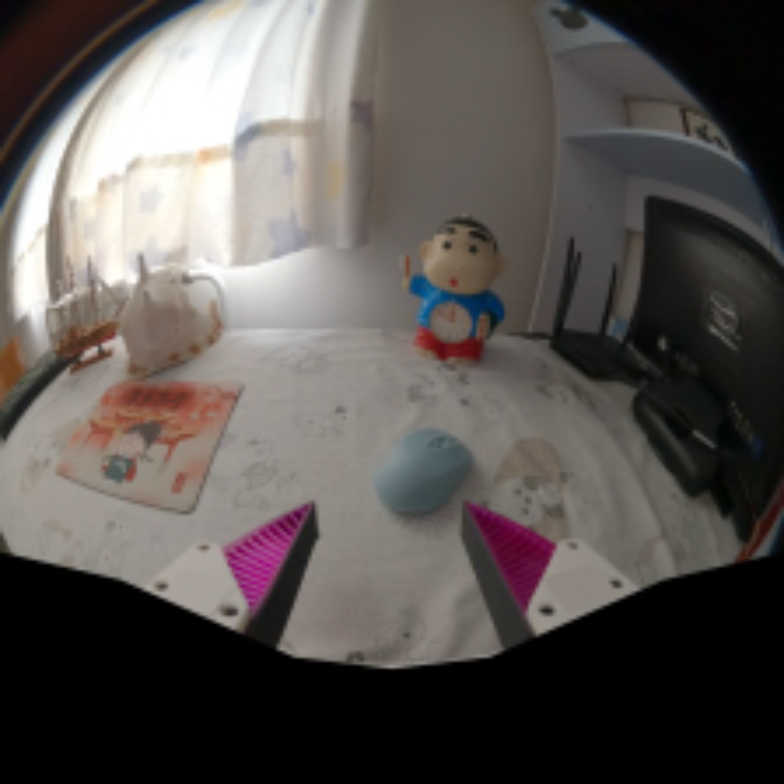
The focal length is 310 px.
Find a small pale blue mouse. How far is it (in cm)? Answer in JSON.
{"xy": [421, 470], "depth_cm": 23.1}
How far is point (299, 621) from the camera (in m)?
0.153
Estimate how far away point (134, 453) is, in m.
0.242
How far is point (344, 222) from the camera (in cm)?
56.2
